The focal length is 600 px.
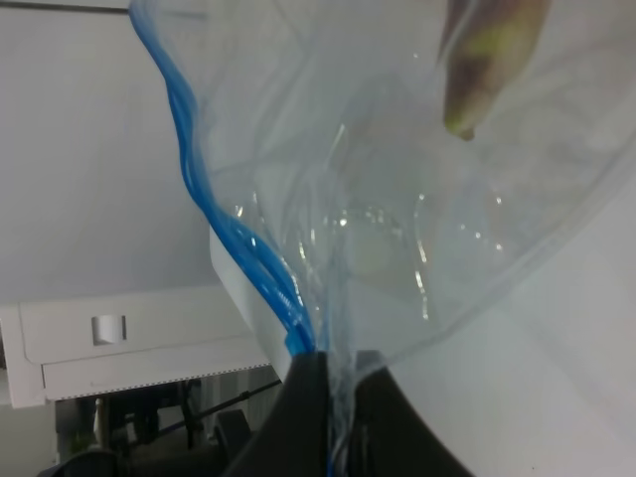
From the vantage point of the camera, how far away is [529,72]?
250mm

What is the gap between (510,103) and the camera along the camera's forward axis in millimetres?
258

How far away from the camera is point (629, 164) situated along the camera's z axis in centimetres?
21.5

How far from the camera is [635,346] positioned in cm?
21.6

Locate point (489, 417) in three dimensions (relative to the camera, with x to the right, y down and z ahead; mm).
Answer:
(86, 87, 298)

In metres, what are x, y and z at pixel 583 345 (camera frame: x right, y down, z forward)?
(0.105, 0.040, 0.237)

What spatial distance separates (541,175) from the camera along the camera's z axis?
0.823ft

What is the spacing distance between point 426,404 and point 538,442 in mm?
92

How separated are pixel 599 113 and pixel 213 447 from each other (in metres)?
0.484

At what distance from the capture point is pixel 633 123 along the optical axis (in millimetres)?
214

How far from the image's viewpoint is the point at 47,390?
1354 mm

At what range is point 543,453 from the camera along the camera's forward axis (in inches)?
10.44

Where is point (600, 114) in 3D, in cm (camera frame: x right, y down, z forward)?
(10.6, -4.7, 22.5)

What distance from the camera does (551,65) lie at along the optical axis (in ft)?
0.791

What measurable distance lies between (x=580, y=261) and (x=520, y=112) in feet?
0.222
